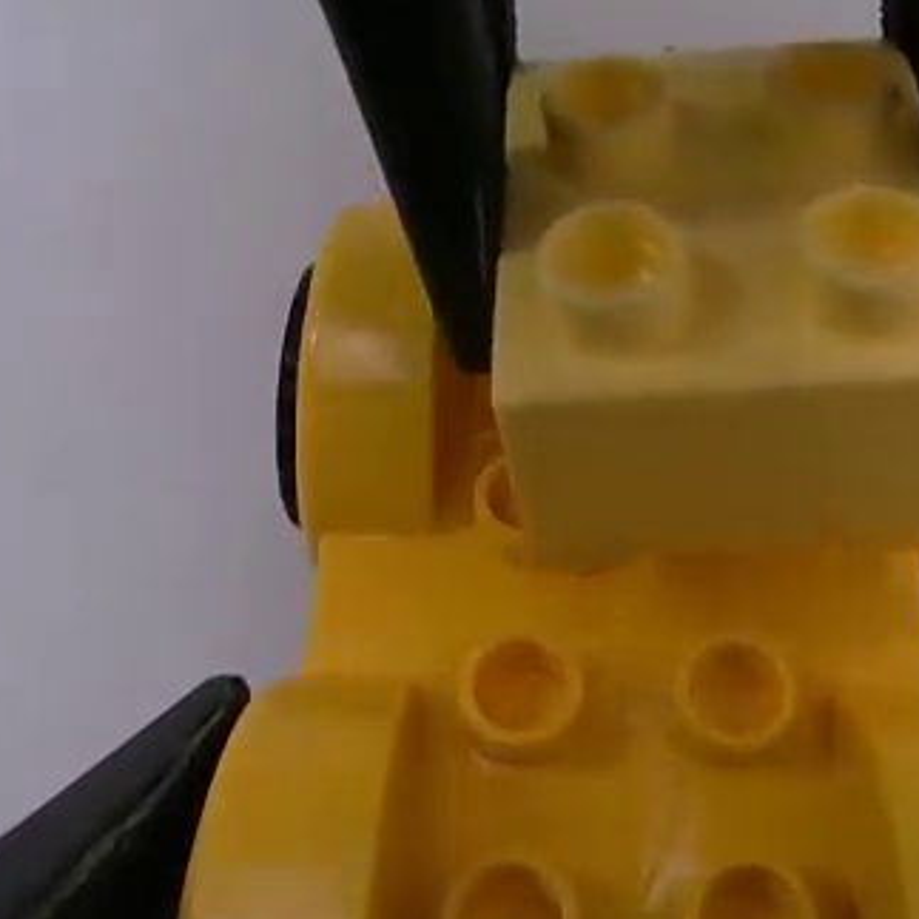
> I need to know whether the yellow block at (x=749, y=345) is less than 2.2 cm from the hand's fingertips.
Nope.
